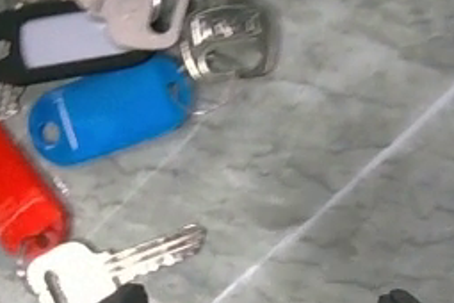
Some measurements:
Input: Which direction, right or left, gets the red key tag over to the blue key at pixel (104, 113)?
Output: right
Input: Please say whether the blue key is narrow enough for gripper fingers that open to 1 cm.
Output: no
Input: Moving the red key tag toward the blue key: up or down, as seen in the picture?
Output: up
